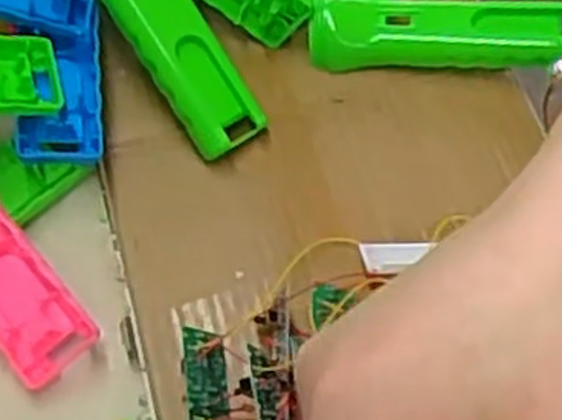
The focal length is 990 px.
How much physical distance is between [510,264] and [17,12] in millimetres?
381

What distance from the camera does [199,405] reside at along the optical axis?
0.455 metres

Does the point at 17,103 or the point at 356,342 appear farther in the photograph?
the point at 17,103

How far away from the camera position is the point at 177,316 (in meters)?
0.483

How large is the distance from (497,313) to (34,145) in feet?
1.178

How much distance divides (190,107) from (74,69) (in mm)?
63

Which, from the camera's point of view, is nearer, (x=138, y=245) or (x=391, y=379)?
(x=391, y=379)

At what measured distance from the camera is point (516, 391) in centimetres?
18.0

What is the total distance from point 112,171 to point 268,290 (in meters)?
0.109

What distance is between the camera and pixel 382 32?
568 mm

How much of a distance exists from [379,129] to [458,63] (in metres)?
0.060

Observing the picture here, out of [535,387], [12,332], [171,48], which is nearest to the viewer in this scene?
[535,387]

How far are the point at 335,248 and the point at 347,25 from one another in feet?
0.457

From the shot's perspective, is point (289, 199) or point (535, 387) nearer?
point (535, 387)

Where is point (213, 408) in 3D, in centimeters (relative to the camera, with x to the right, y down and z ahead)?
(-3.1, 9.1, 45.7)

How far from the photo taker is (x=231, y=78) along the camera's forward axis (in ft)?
1.768

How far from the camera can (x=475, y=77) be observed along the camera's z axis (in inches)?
22.51

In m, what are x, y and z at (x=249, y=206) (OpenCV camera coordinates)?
(-0.016, -0.002, 0.522)

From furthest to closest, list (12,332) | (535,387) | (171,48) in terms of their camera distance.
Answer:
(171,48)
(12,332)
(535,387)

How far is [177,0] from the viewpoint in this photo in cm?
53.1

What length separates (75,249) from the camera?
50.6 centimetres

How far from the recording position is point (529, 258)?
0.632 ft

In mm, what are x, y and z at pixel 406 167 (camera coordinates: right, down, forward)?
(70, -24, 542)
